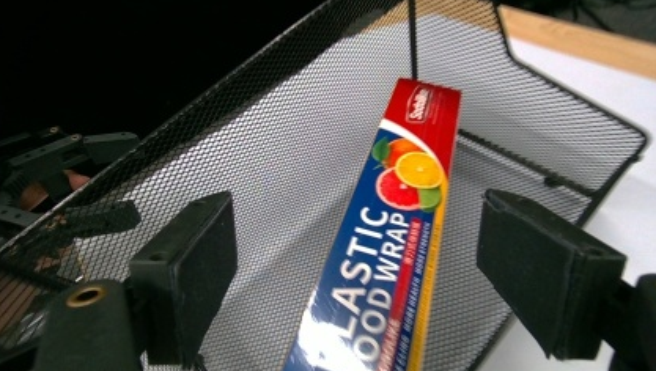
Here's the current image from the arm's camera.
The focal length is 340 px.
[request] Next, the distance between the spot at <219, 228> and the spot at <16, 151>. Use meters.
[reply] 0.273 meters
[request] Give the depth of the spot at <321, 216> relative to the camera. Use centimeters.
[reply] 31.4 centimeters
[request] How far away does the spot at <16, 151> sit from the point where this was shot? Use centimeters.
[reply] 25.6 centimeters
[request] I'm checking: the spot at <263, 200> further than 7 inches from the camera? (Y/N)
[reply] Y
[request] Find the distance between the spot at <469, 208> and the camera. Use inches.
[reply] 10.9 inches
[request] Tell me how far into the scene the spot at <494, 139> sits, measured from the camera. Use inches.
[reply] 11.5 inches
